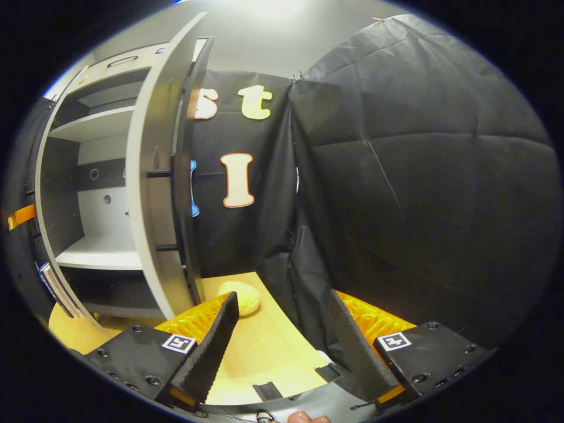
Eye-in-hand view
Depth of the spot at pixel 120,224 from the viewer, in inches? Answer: 18.9
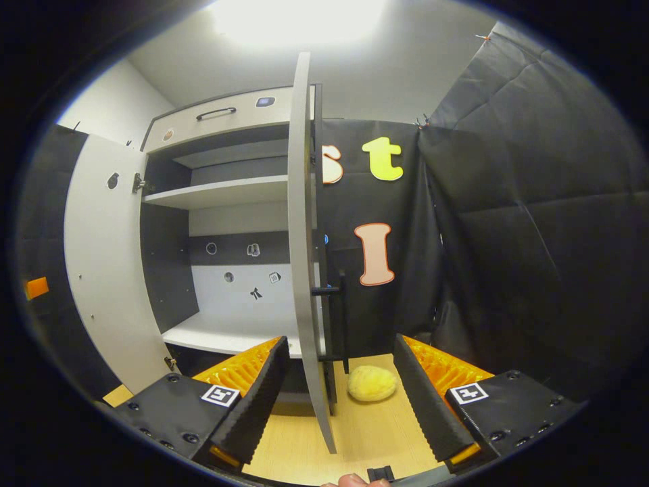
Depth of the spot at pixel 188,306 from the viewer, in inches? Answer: 23.8
